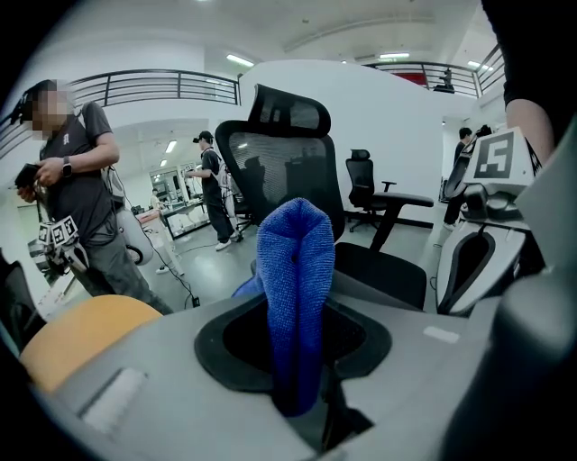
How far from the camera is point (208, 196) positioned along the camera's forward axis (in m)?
1.537

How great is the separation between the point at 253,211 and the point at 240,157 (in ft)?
0.530

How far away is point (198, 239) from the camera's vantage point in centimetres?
219.4

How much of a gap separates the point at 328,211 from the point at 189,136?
13.875 ft

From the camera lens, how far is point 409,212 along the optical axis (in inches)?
68.38

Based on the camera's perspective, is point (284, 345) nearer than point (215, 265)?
Yes

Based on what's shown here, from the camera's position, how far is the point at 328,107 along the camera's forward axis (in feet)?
5.782

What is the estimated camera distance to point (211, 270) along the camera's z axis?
1.421 m

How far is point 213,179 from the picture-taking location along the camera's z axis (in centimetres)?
148.5

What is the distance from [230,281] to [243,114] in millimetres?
3717

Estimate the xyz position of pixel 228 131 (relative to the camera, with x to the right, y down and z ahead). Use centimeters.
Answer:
(-17.6, -26.9, 31.7)

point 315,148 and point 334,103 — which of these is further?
point 334,103

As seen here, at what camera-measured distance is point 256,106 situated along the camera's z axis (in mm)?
298

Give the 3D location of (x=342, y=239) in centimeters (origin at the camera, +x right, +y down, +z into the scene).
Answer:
(66.1, 17.7, 168.5)

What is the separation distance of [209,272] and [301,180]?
1512 mm

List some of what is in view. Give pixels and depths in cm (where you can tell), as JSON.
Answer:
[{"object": "person", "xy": [81, 198]}, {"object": "folded blue cloth", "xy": [295, 269], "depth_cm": 8.5}]

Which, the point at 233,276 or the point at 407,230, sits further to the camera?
the point at 407,230

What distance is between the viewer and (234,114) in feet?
8.615
